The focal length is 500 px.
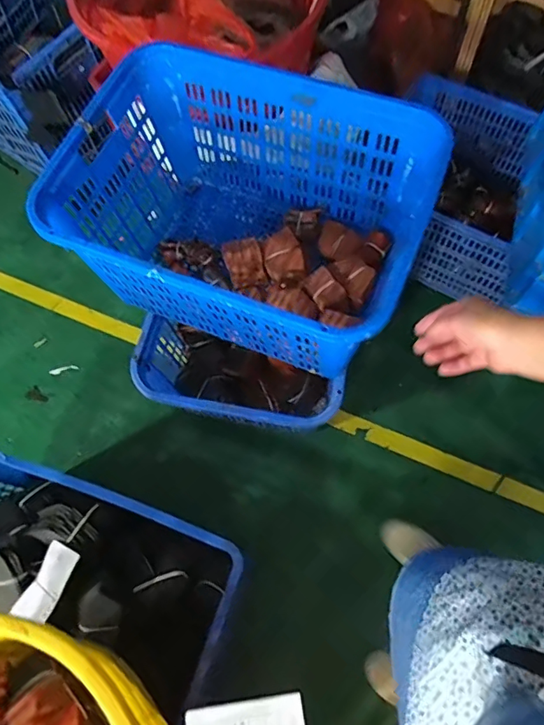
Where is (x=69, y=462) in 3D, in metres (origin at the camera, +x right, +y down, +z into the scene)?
(-0.527, 0.261, 1.307)

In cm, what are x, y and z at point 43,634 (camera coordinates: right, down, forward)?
(-27.6, 32.9, 60.6)

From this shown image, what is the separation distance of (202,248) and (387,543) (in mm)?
802

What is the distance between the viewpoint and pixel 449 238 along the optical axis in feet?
4.052

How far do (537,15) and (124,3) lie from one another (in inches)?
45.40

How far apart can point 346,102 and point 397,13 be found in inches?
32.35

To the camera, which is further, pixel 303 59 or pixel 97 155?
pixel 303 59

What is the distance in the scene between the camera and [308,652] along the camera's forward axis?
1.141 meters

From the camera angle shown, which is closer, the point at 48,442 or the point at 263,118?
the point at 263,118

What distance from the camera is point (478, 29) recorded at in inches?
49.83

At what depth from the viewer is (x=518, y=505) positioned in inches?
48.10

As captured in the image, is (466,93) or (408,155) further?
(466,93)

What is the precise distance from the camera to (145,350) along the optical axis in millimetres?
1115

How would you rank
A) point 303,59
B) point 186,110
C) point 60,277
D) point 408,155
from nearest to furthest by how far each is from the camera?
point 408,155 → point 186,110 → point 303,59 → point 60,277

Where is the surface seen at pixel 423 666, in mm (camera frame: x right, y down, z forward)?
(187, 376, 621)

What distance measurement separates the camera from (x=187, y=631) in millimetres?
1021

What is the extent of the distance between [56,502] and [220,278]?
596 mm

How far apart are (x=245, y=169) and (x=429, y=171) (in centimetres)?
41.7

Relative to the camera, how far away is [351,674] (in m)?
1.119

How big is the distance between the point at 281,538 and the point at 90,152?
96.3 centimetres

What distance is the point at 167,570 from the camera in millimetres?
1013

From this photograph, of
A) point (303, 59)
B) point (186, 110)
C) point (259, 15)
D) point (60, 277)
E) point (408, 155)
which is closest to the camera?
point (408, 155)

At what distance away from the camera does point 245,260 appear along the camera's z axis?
1.033m
